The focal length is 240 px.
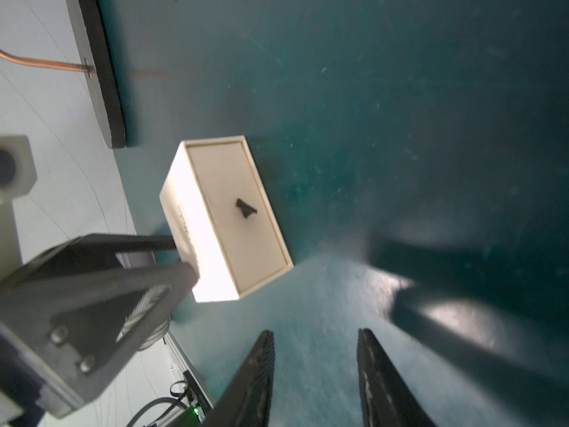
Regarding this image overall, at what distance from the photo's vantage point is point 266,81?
0.12m

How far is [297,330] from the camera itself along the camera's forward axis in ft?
0.51

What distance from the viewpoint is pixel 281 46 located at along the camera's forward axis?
11.1 centimetres

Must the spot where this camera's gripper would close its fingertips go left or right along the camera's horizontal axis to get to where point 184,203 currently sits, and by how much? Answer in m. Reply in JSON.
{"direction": "left", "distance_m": 0.070}

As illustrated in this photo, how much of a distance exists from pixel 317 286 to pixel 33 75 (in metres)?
0.68

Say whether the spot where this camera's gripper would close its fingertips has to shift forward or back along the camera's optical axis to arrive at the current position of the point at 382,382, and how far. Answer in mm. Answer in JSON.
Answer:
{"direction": "back", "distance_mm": 30}

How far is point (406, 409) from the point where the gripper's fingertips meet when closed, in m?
0.04

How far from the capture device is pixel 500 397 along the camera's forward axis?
7.3 centimetres

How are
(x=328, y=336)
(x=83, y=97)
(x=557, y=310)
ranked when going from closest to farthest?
(x=557, y=310), (x=328, y=336), (x=83, y=97)

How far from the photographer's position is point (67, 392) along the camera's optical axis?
0.430ft

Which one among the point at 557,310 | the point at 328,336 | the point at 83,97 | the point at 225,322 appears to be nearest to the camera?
the point at 557,310

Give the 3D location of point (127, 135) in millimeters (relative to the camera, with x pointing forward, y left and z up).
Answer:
(416, 255, 119)

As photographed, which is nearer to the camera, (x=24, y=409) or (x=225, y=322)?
(x=24, y=409)

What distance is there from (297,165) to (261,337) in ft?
0.24

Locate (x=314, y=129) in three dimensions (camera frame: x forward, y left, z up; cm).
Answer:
(10.8, -1.4, 3.6)

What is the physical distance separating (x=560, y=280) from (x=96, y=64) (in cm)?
49.2

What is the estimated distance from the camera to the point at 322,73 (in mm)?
97

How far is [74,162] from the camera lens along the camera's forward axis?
1.802 ft

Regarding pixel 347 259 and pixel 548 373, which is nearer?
pixel 548 373

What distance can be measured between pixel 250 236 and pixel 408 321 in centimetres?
8.7

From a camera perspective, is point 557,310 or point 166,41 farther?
point 166,41

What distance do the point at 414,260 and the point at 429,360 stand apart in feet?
0.13

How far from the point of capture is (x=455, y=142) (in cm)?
6.7

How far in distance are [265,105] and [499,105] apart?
10.2cm

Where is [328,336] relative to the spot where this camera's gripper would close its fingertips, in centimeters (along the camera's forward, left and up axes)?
(3.8, -1.6, -1.5)

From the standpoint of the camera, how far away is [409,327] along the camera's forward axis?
0.304ft

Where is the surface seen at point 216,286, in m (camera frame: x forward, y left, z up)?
(0.146, 0.039, -0.040)
